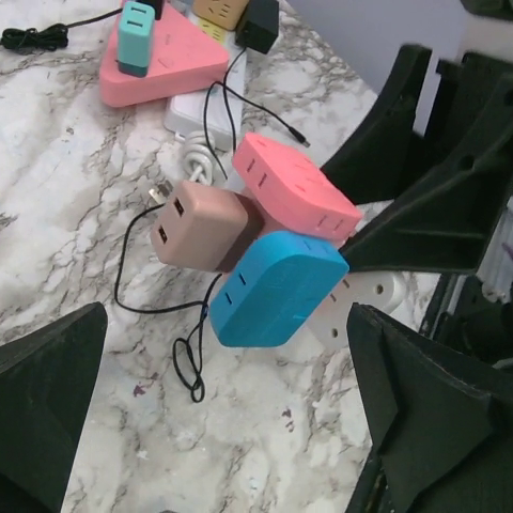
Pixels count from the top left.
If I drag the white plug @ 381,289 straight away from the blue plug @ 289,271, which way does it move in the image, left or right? right
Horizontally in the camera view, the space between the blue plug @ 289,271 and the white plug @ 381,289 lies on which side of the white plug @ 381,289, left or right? left
